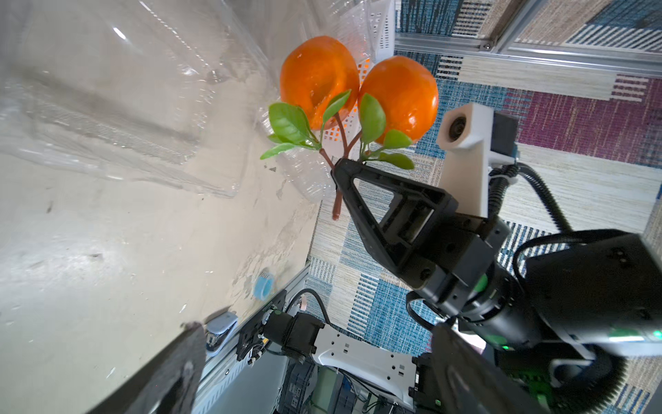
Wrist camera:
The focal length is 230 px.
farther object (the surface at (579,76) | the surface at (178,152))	the surface at (579,76)
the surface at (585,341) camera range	15.7 cm
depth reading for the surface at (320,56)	17.2 cm
